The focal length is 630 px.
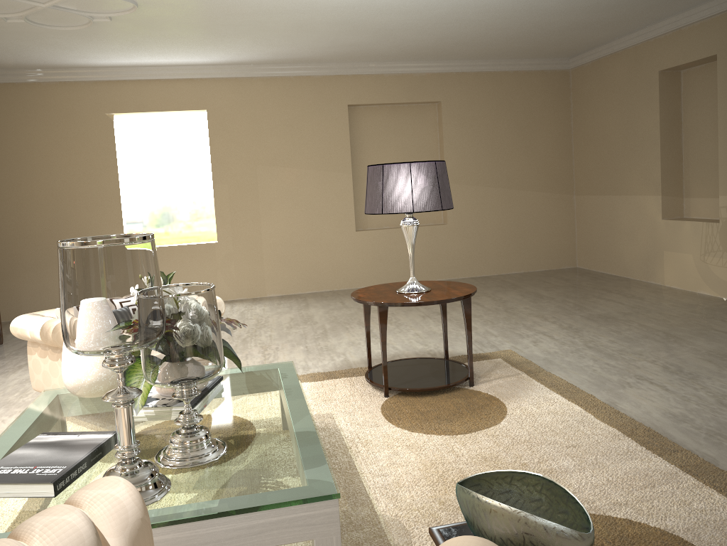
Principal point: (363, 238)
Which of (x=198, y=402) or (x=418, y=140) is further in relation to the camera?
(x=418, y=140)

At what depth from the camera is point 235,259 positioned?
6.47 metres

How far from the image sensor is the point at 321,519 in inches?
62.9

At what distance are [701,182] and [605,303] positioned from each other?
4.83 ft

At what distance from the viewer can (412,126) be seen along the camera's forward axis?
6.90 meters

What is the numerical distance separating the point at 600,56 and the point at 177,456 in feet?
19.7

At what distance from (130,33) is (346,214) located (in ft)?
9.06

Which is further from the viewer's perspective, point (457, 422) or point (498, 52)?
point (498, 52)

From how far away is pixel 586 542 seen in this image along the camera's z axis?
1.37 metres

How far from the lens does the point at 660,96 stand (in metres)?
5.66

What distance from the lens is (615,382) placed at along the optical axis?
3236 millimetres

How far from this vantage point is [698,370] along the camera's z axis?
3344 millimetres

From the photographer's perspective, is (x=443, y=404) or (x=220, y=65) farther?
(x=220, y=65)

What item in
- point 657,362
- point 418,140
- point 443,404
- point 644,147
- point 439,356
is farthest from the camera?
point 418,140

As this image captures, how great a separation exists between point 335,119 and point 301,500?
4688mm

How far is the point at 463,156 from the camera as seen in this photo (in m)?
6.89

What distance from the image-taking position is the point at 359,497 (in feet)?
7.16

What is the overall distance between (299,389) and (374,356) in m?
2.26

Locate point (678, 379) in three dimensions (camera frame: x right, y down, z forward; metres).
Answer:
(1.61, 0.72, 3.22)

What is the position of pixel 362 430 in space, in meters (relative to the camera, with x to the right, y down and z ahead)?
(0.00, 0.84, 2.77)

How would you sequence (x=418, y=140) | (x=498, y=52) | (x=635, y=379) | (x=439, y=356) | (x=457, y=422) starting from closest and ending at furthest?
1. (x=457, y=422)
2. (x=635, y=379)
3. (x=439, y=356)
4. (x=498, y=52)
5. (x=418, y=140)

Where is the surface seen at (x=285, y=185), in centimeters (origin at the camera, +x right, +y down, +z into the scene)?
(-81, -56, 652)

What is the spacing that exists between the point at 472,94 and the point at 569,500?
5.83 meters
